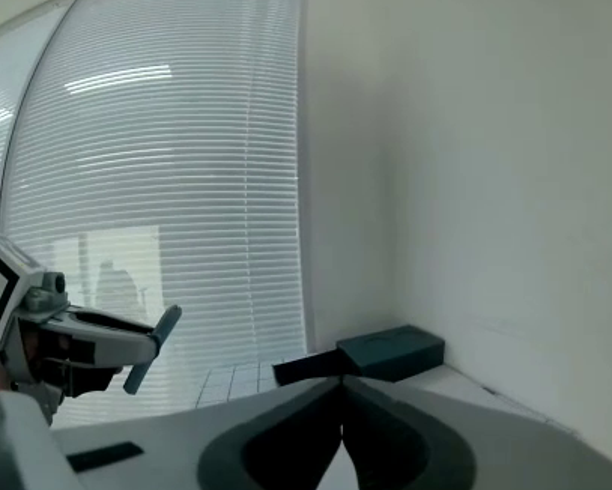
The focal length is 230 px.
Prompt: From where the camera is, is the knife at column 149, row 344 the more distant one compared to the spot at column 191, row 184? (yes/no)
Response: No

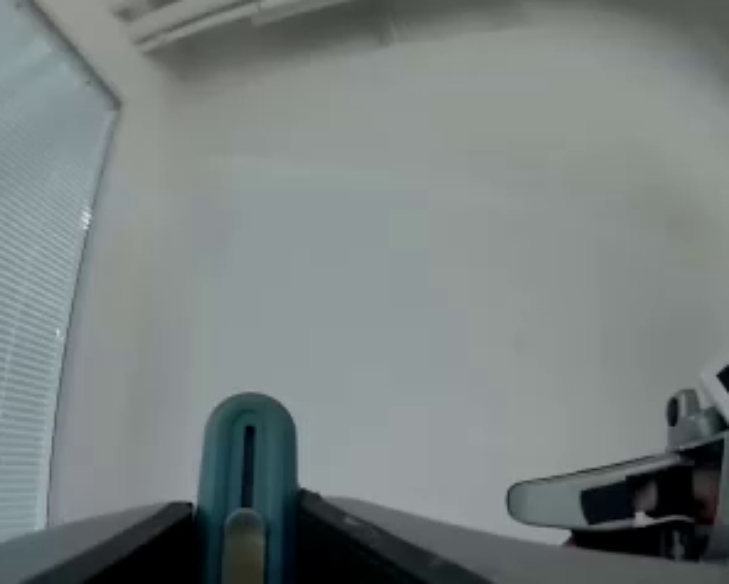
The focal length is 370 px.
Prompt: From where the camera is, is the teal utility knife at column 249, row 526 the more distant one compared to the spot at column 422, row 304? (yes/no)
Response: No

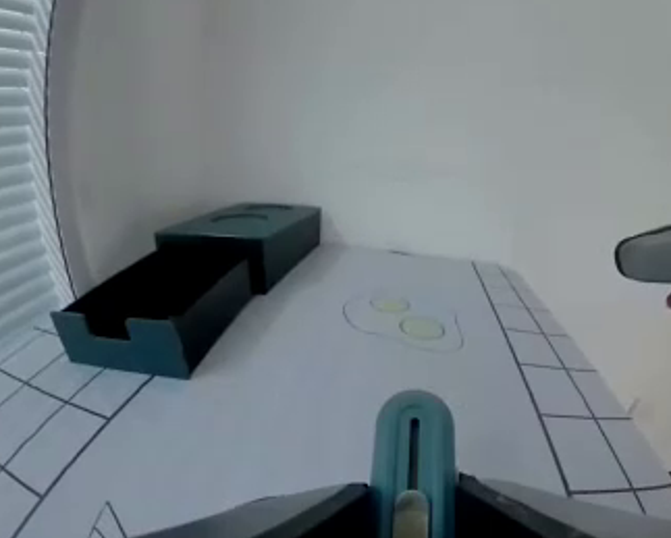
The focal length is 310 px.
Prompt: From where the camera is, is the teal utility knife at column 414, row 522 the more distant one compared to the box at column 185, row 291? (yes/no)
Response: No

